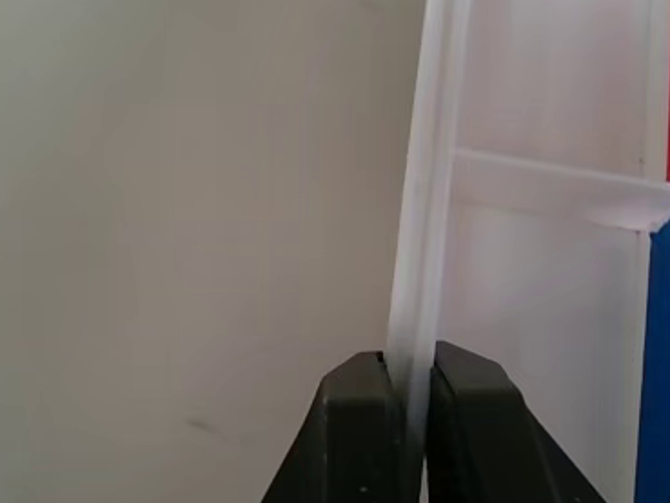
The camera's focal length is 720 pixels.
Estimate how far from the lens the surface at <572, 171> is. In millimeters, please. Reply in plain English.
The surface at <572, 171> appears at a camera distance of 125 mm.

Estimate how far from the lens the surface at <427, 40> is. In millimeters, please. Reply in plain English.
The surface at <427, 40> appears at a camera distance of 116 mm.

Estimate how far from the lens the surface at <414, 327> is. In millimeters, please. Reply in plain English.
The surface at <414, 327> appears at a camera distance of 90 mm.

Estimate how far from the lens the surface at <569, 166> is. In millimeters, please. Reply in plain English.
The surface at <569, 166> appears at a camera distance of 128 mm.

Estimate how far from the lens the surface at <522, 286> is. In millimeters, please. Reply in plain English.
The surface at <522, 286> appears at a camera distance of 122 mm.

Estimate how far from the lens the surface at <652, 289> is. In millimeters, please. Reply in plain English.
The surface at <652, 289> appears at a camera distance of 124 mm.

